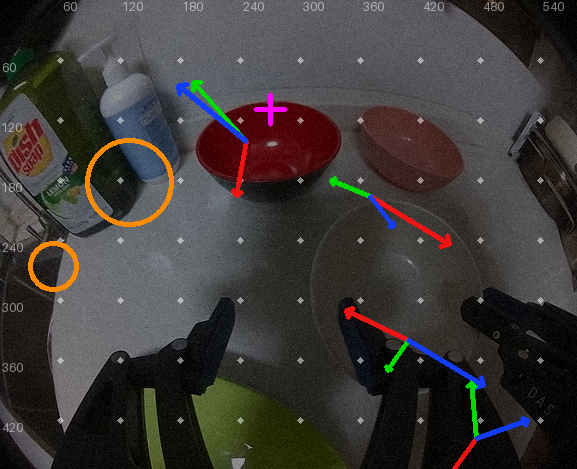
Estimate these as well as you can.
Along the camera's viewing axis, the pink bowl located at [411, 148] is 234 mm out.
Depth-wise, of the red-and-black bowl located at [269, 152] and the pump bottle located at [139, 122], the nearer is the pump bottle.
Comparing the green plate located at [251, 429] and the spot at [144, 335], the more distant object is the spot at [144, 335].
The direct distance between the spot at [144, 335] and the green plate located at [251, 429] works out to 116 mm.
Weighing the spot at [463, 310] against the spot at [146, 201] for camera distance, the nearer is the spot at [463, 310].
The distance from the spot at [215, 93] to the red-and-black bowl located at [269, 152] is 106 mm.
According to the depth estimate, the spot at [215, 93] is 208 mm from the camera.
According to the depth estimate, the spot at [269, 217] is 203 mm from the camera.
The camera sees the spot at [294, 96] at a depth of 227 mm.
